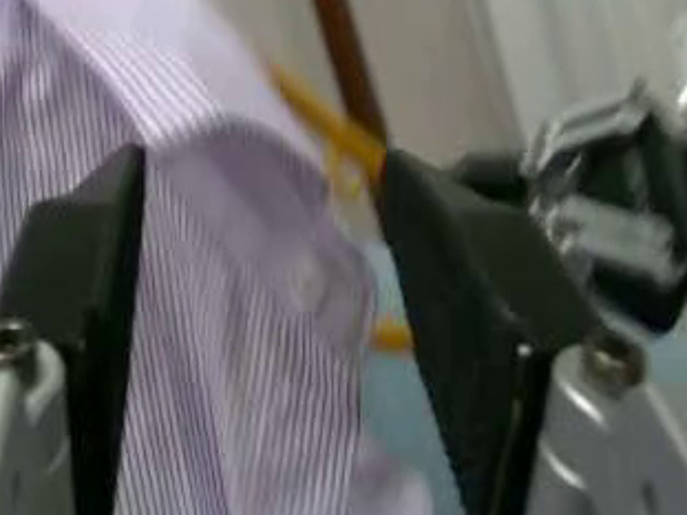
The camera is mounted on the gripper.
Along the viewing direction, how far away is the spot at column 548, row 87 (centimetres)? 129.3cm
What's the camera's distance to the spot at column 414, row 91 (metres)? 1.189m
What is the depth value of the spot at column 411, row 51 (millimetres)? 1197mm
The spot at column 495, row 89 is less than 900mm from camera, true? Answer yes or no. No
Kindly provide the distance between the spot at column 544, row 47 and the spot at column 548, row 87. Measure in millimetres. 51mm
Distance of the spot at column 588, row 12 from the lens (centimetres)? 122.1cm
